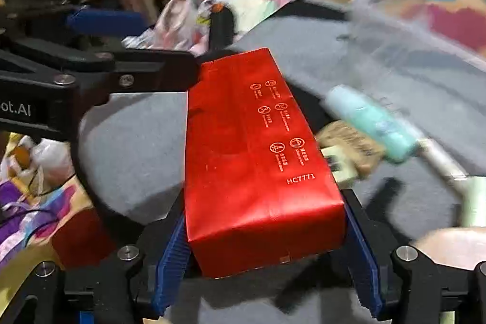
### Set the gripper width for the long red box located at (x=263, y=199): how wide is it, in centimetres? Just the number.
5.3

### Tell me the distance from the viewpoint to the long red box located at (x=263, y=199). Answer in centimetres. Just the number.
9.8

